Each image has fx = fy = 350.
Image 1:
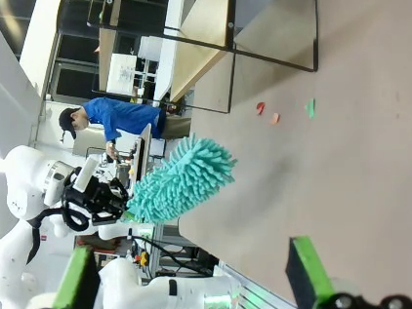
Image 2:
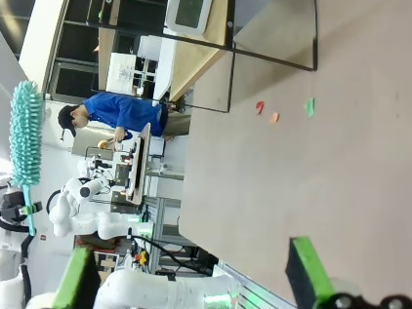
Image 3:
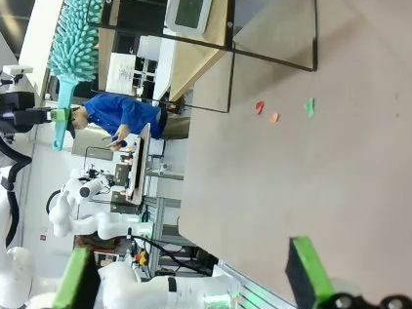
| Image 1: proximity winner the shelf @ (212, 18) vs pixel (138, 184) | the shelf @ (212, 18) |
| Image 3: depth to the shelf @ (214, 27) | 54.5 centimetres |
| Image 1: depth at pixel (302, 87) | 58.4 centimetres |
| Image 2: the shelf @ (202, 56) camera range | 60.9 centimetres |
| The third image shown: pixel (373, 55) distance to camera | 40.9 centimetres |
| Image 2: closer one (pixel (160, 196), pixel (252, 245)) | pixel (252, 245) |
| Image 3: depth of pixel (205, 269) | 259.6 centimetres |
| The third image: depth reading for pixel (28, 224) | 530.0 centimetres |
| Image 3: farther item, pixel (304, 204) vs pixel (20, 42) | pixel (20, 42) |
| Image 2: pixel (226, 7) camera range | 50.1 centimetres |
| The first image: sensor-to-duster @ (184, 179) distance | 60.7 centimetres |
